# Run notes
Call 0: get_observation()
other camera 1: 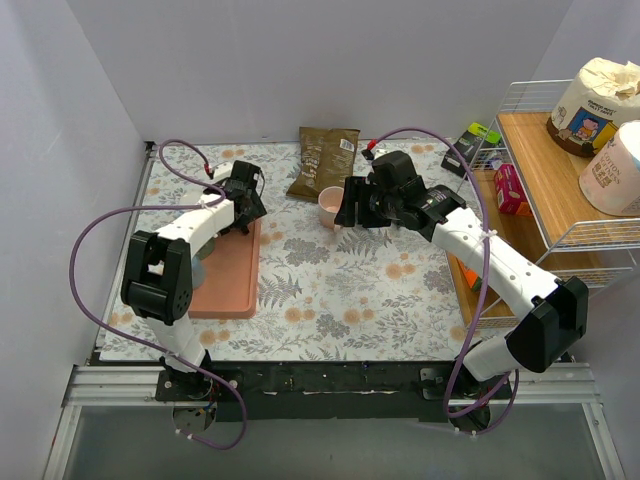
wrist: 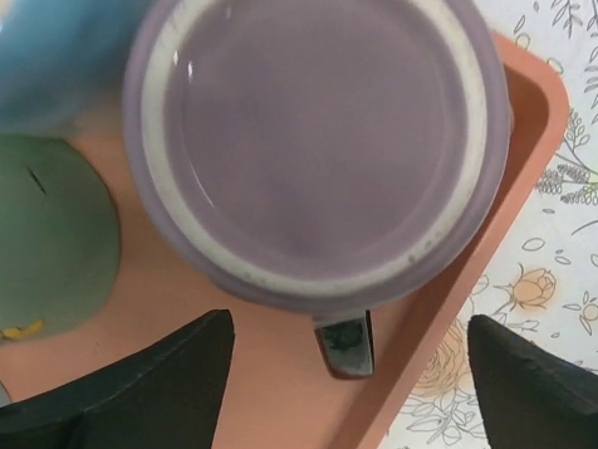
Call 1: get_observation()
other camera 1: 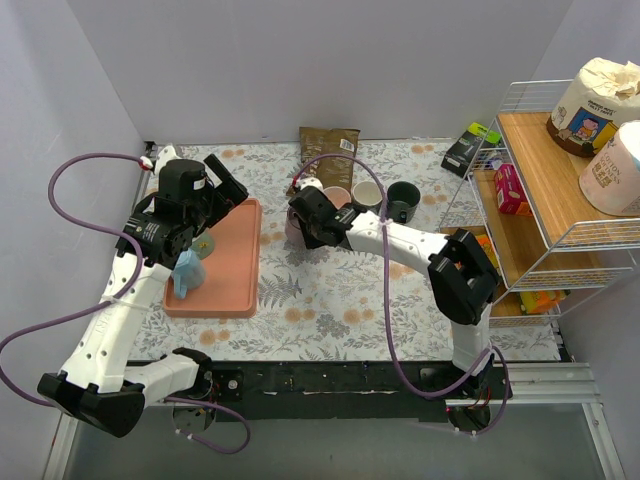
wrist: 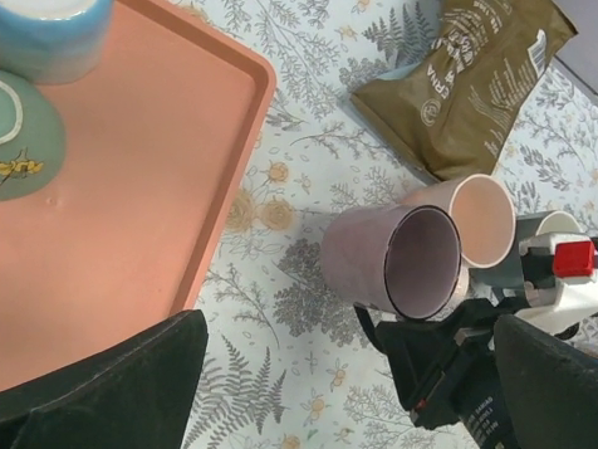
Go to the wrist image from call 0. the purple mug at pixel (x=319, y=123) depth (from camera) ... 10 cm
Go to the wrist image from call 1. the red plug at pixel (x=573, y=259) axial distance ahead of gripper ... 8 cm
